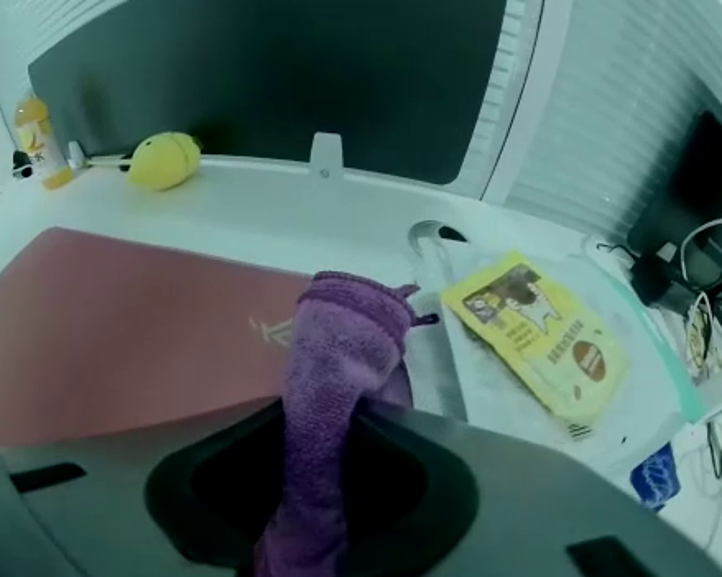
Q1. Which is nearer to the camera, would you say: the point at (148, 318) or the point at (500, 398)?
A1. point at (500, 398)

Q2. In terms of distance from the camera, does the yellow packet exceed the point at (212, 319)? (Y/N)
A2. N.

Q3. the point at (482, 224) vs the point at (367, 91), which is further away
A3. point at (482, 224)

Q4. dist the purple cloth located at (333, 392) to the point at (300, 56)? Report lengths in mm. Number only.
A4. 300

